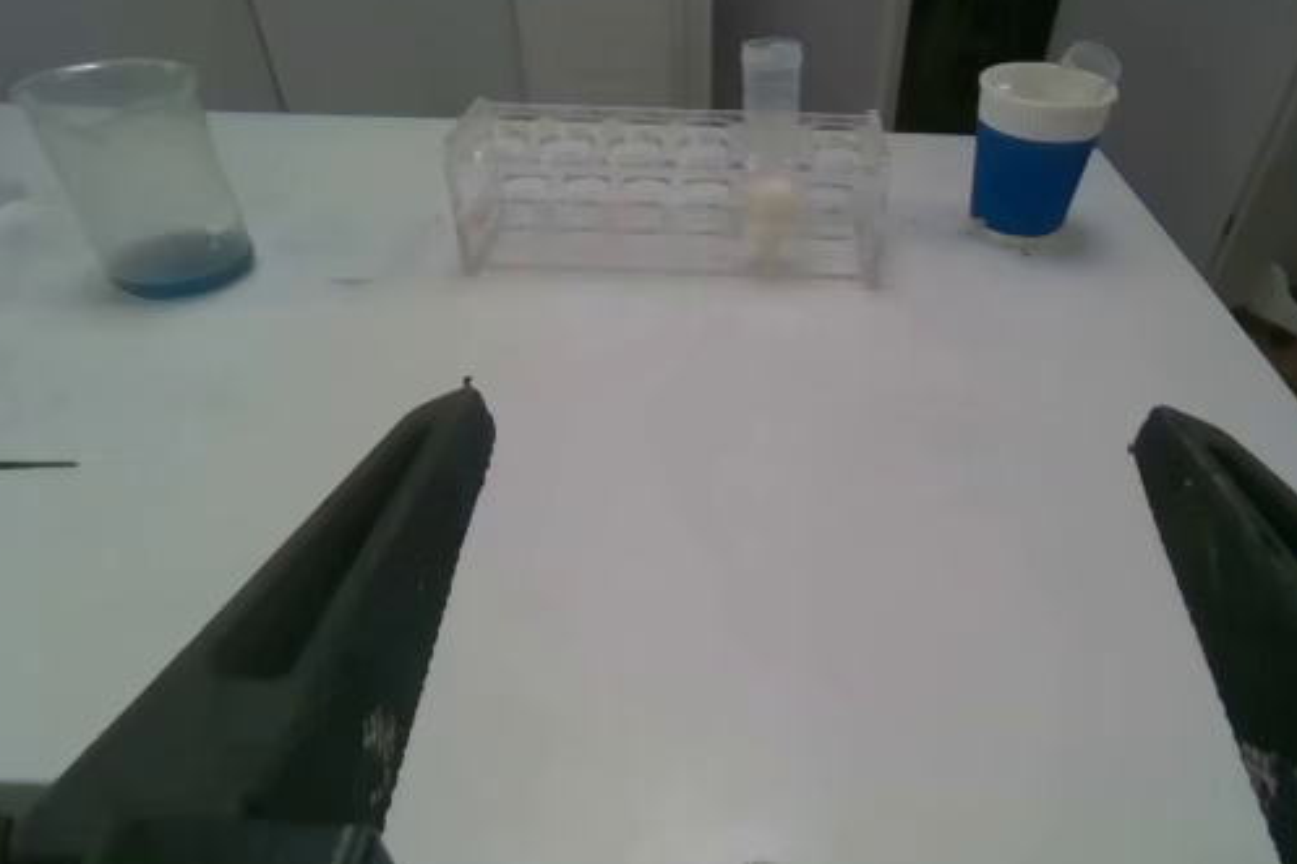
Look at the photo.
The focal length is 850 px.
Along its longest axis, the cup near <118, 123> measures 12.1 cm.
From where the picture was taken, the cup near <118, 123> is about 39.6 cm away.
